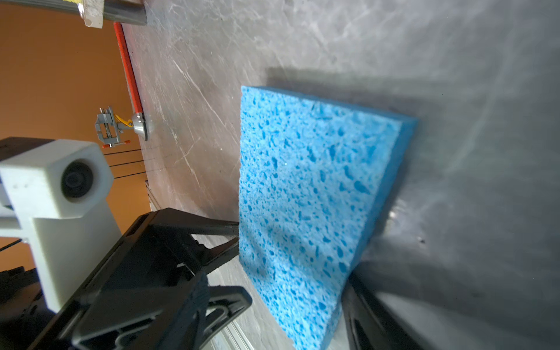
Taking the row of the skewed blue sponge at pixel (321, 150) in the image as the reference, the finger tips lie below it.
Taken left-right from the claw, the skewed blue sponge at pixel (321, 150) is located 17 mm right.
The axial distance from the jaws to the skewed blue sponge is 6 mm.
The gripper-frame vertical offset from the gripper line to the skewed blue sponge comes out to 62 mm up.
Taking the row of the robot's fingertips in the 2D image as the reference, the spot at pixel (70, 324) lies below it.
